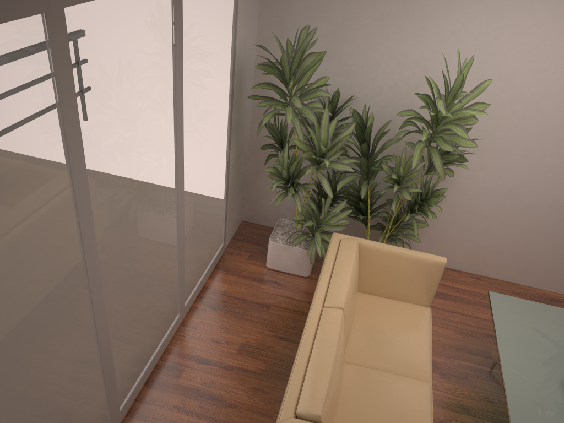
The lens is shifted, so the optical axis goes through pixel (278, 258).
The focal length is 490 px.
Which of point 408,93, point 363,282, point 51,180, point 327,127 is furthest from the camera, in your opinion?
point 408,93

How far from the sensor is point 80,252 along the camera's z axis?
7.05 ft

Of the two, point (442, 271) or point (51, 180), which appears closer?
point (51, 180)

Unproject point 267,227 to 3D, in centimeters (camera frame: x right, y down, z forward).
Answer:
(-12, -33, 510)

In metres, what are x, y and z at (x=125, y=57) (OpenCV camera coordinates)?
(-0.67, -0.88, 2.13)

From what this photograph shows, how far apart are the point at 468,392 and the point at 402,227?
61.1 inches

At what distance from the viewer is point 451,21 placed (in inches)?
144

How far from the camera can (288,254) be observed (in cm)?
438

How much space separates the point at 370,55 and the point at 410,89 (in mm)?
427

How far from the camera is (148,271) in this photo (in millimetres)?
2950

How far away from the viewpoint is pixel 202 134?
3317 mm

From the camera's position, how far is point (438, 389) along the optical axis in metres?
3.59

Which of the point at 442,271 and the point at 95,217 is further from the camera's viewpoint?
the point at 442,271

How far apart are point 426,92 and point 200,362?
280cm

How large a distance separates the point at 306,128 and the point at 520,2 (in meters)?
1.80

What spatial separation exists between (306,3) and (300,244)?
197 cm

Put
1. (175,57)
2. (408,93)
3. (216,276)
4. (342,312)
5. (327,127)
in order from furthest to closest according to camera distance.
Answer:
1. (216,276)
2. (408,93)
3. (327,127)
4. (342,312)
5. (175,57)

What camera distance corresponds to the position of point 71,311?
2191 millimetres

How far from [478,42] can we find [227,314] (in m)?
2.87

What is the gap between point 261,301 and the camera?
4.16 m

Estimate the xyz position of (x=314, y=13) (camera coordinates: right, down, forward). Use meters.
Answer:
(0.29, -1.95, 3.86)

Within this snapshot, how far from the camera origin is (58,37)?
1.67 meters

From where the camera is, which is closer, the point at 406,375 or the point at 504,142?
the point at 406,375
